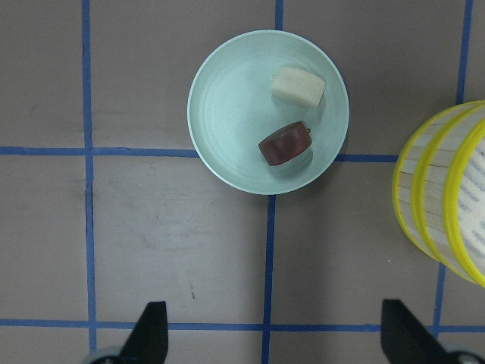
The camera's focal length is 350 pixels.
Query: How much should the hand move up or down, in its own frame, to line up with the pale green round plate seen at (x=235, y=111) (m)? Format: JSON Positive means up.
Result: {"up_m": 0.116}
Query: Ignoring left-right and up-down, how far ahead of the fingers along the approach axis is the pale green round plate (m)? Format: JSON
Result: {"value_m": 0.306}
Query: For the pale green round plate, what's the left/right correction for the gripper (m)? Format: JSON Use signs: + is right.
Result: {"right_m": -0.027}
